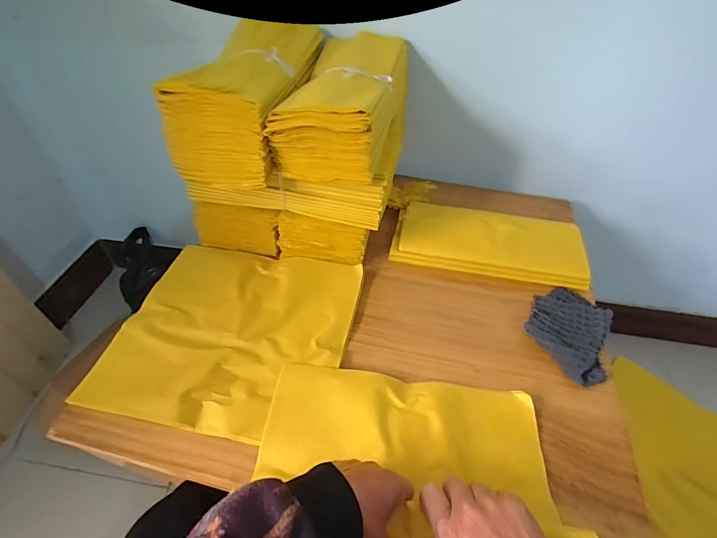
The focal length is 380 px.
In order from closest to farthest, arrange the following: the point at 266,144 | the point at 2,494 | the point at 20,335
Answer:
the point at 266,144 → the point at 2,494 → the point at 20,335

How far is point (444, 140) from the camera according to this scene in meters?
0.855

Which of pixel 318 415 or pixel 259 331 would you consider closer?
pixel 318 415

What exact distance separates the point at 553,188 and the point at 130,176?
51.34 inches

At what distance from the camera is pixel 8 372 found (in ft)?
2.794

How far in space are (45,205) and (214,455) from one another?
0.970m

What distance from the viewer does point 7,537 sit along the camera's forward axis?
73.8cm

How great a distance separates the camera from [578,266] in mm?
600

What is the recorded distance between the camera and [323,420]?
0.440 m

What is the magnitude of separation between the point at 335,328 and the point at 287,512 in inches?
11.55

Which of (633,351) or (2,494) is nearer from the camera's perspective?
(2,494)

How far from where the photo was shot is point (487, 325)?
0.569 metres

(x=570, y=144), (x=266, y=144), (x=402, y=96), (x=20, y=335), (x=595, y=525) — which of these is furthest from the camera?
(x=570, y=144)

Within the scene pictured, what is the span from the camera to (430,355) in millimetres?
529

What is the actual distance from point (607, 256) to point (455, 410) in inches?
32.16

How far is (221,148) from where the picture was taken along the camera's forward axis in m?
0.516

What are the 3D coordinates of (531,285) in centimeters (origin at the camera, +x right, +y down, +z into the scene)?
(27.9, 2.6, 61.3)

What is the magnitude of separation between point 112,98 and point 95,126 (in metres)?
0.103

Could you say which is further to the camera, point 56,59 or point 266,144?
point 56,59

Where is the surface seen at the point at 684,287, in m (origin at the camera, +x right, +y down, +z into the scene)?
(0.821, 0.046, 0.958)

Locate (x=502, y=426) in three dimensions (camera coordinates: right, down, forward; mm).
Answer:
(168, 184, 446)

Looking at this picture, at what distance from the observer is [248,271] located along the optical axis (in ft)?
2.016

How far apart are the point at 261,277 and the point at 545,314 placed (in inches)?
17.14
